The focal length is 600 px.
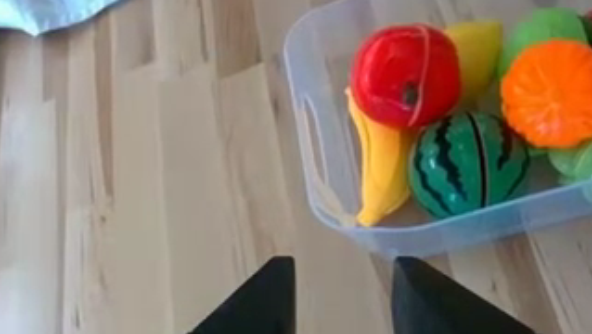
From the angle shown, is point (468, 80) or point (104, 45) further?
point (104, 45)

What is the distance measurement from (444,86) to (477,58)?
0.128 feet

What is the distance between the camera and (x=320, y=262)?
1.181 feet

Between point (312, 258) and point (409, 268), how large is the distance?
26.5cm

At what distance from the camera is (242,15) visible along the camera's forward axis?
486 millimetres

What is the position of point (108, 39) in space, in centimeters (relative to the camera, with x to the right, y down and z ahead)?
(-16.5, -11.1, 53.1)

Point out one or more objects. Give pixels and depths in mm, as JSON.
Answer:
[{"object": "banana", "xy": [379, 175], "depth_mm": 340}, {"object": "watermelon", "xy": [463, 166], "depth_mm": 305}, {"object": "red fruit", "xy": [405, 73], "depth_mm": 314}, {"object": "orange", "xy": [555, 95], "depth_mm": 284}]

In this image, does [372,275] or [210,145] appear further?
[210,145]

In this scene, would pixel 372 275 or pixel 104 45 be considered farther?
pixel 104 45

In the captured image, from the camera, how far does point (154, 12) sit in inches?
20.71

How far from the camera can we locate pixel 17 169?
1.640ft

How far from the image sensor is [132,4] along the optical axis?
54.1cm

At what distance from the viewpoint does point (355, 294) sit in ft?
1.13

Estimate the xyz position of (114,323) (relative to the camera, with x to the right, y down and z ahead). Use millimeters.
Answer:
(-120, 103, 393)

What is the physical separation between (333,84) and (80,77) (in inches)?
9.59

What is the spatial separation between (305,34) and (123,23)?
0.663 feet

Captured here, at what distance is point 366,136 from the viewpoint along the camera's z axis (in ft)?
1.13

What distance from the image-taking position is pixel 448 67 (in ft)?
1.04
